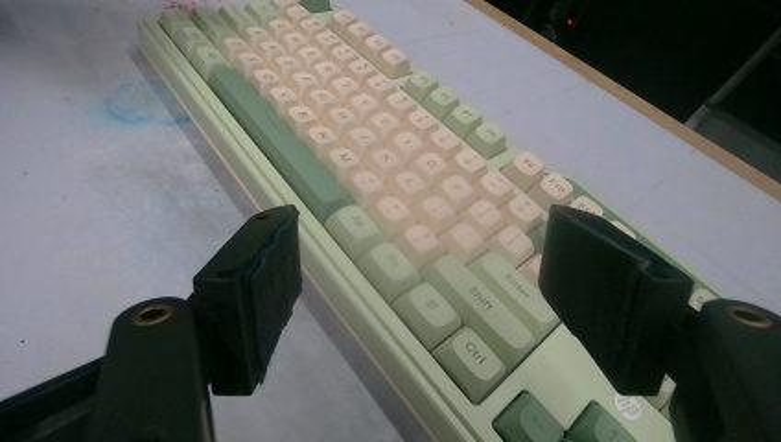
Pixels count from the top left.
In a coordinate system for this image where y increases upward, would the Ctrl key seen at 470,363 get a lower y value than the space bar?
yes

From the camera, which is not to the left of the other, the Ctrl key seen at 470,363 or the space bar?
the Ctrl key

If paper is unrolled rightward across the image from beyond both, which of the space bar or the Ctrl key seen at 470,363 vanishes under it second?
the Ctrl key

